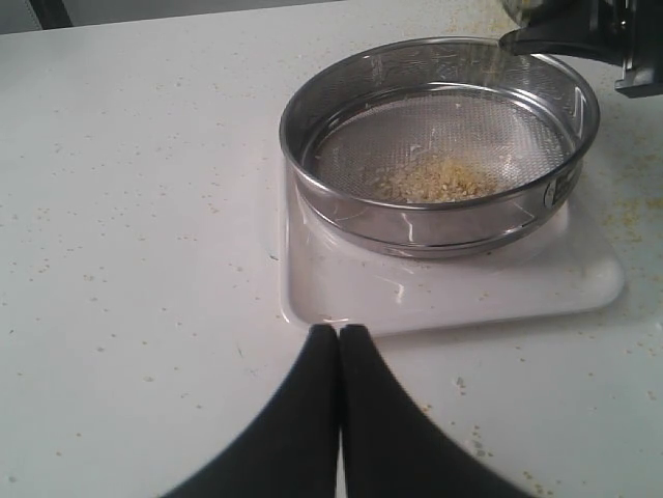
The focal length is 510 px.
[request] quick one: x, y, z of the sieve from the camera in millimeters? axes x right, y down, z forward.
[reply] (57, -2, 280)
